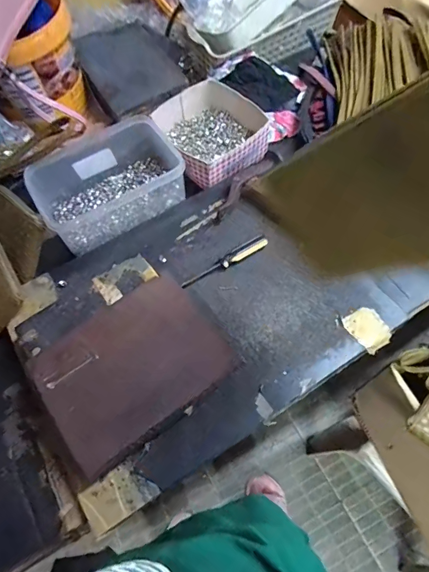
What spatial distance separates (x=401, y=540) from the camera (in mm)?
993

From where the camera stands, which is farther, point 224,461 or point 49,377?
point 224,461

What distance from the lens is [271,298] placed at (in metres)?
0.461

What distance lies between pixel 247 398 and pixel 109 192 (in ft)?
1.199

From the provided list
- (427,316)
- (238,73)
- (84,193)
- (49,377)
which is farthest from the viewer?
(427,316)

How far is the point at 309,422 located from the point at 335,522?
0.875 feet

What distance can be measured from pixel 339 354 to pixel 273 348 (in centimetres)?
7.3

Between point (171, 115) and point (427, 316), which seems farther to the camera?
point (427, 316)

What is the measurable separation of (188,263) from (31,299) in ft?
0.652

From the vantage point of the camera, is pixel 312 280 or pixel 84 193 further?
pixel 84 193

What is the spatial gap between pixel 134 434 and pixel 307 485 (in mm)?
903

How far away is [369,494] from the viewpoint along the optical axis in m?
1.040

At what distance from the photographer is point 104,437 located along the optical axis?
0.343 meters

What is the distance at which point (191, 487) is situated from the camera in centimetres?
107.1

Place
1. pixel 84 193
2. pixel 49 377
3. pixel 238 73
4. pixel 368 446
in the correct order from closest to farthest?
pixel 49 377
pixel 84 193
pixel 238 73
pixel 368 446

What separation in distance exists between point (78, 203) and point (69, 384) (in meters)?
0.301

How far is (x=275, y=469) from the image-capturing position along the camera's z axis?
111.5cm

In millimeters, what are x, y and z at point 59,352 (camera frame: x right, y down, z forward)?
(-158, 68, 378)

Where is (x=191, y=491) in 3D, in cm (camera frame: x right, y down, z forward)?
(-6.6, 59.9, 107.1)

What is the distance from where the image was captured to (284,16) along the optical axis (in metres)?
0.667

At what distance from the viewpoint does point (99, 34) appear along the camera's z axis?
0.703 meters

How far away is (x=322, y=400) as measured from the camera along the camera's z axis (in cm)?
114.6

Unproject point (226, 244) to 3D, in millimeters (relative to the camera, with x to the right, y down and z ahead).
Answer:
(16, -53, 498)
